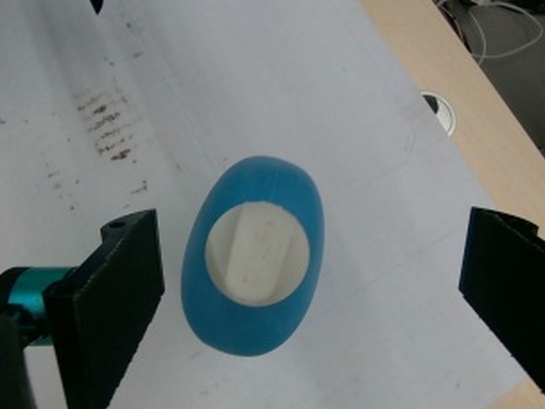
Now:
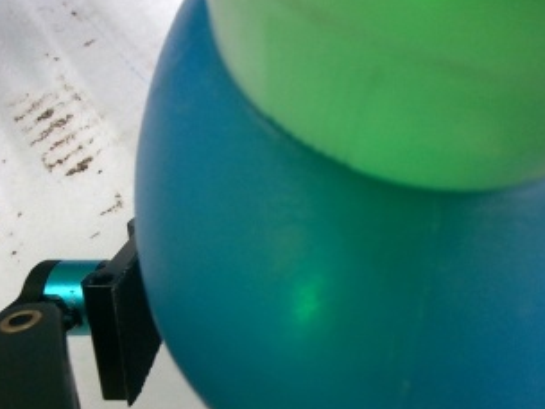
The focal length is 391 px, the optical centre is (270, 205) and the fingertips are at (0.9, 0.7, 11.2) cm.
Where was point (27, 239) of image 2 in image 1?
[81, 200]
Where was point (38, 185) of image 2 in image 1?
[91, 163]
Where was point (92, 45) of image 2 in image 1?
[139, 57]
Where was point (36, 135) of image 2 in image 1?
[93, 124]
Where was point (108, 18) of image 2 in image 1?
[154, 34]
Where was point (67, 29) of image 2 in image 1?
[122, 39]
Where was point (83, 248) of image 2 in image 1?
[118, 214]
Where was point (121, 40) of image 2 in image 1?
[161, 56]
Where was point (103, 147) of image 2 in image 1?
[138, 143]
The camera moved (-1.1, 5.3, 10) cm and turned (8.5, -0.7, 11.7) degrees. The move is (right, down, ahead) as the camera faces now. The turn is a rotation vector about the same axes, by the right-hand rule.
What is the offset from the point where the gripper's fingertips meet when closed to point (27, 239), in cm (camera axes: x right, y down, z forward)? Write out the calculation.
Match in image 1: (81, 200)
Lens distortion: small
With the camera's turn undone = (81, 200) rotated by (-8.5, 0.7, -11.7) degrees = (93, 296)
Shift in x = 93 − 27 = 66 px
Pixels from centre = 93 − 270 = -177 px
Depth = (focal length × move right − pixels from centre × move ahead) ÷ shift = (391 × (-1.1) − (-177) × 10) ÷ 66 = (-430.1 − (-1770)) ÷ 66 = 1339.9 ÷ 66 = 20.3 cm
Right of the camera = (x − centre x) × depth ÷ focal length = (27 − 270) × 20.3 ÷ 391 = -12.6 cm
Down from the camera = (y − centre y) × depth ÷ focal length = (239 − 205) × 20.3 ÷ 391 = 1.8 cm
Offset = (right, down, depth) − fingertips = (-12.6, 1.8, 20.3) − (0.9, 0.7, 11.2) = (-13.5, 1.1, 9.1) cm
Between the fingers? no
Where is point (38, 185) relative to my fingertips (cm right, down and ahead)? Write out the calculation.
Match in image 1: (91, 163)
Lens distortion: small
With the camera's turn undone = (91, 163) rotated by (-8.5, 0.7, -11.7) degrees = (98, 257)
Shift in y = 257 − 185 = 72 px
Pixels from centre = 257 − 205 = 52 px
Depth = (focal length × move down − pixels from centre × move ahead) ÷ shift = (391 × 5.3 − 52 × 10) ÷ 72 = (2072.3 − 520) ÷ 72 = 1552.3 ÷ 72 = 21.6 cm
Right of the camera = (x − centre x) × depth ÷ focal length = (38 − 270) × 21.6 ÷ 391 = -12.8 cm
Down from the camera = (y − centre y) × depth ÷ focal length = (185 − 205) × 21.6 ÷ 391 = -1.1 cm
Offset = (right, down, depth) − fingertips = (-12.8, -1.1, 21.6) − (0.9, 0.7, 11.2) = (-13.7, -1.8, 10.4) cm
Between the fingers? no
